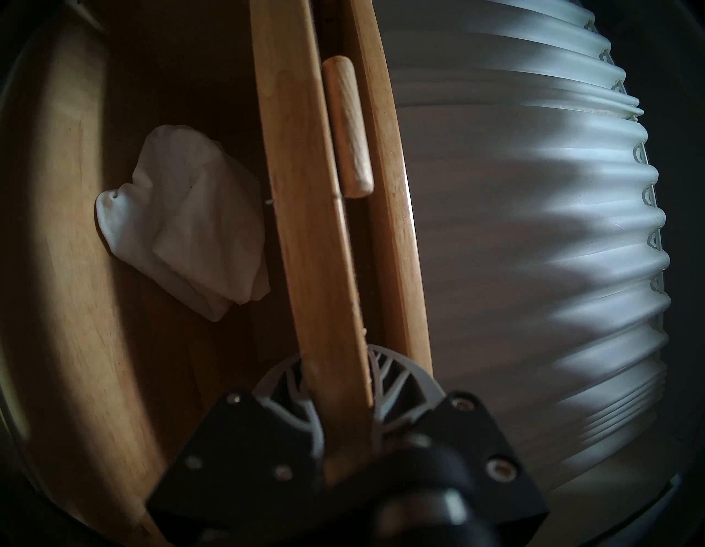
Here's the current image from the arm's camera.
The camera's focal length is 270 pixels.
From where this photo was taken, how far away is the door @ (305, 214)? Roughly 0.082 meters
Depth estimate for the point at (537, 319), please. Roughly 1.057 meters
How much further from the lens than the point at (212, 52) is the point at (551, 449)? Roughly 0.832 meters
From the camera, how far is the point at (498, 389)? Roughly 1.019 meters
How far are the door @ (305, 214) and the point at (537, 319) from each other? Roughly 1.290 meters
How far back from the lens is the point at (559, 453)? Roughly 1.065 meters
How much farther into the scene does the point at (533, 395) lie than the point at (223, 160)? Roughly 0.813 meters
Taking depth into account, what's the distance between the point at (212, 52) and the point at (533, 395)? Roughly 1.450 meters
